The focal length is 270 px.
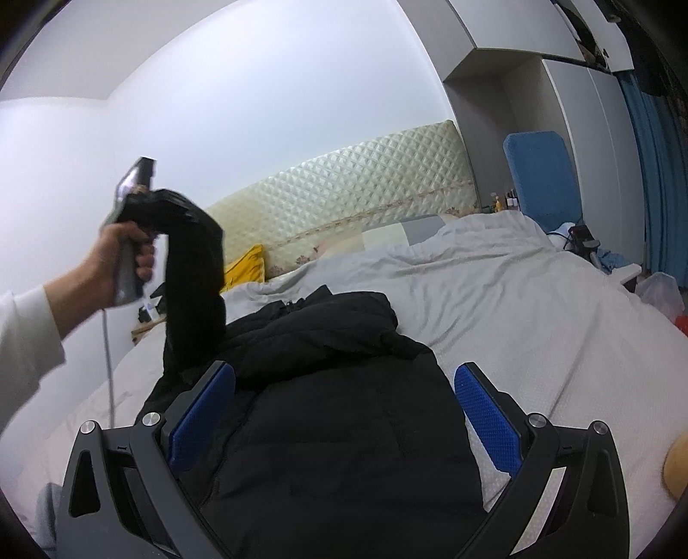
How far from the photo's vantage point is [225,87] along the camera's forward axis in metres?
1.090

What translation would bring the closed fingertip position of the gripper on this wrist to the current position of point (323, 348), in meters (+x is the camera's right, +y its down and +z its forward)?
(-0.031, 0.061, 0.275)

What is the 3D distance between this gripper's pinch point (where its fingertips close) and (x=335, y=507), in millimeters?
144

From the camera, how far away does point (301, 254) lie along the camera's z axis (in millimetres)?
1308

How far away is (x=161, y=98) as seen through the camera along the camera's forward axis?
1094mm

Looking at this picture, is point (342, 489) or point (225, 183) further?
point (225, 183)

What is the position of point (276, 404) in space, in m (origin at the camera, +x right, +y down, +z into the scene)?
(-0.092, 0.163, 0.333)

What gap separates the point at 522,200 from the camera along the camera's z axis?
754mm

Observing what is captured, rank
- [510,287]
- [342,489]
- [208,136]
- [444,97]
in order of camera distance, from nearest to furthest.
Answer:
[342,489] → [510,287] → [444,97] → [208,136]

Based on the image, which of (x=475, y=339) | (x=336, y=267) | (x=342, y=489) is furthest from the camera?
(x=336, y=267)

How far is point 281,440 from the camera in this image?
0.849ft

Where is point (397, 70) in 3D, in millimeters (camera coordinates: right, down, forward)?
(290, -1141, 1018)

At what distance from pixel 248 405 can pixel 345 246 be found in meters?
0.761

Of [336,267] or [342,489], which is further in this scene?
[336,267]

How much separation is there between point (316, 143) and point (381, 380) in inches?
47.89

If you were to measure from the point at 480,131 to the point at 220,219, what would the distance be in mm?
1449

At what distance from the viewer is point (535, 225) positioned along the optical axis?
714 millimetres

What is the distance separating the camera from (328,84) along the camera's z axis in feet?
3.535

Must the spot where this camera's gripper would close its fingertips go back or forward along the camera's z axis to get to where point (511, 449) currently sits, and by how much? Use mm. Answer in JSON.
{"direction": "back", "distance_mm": 71}

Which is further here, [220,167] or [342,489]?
[220,167]

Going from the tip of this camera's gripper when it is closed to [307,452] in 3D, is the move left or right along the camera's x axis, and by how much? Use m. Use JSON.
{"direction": "left", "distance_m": 0.038}

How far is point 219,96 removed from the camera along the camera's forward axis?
3.647ft

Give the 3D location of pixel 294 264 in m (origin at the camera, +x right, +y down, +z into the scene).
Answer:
(-0.243, -0.115, 1.325)

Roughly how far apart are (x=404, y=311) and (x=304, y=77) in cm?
131.6

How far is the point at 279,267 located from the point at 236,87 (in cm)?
109.8

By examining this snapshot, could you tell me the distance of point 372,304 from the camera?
0.459 meters

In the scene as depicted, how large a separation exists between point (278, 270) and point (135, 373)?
866mm
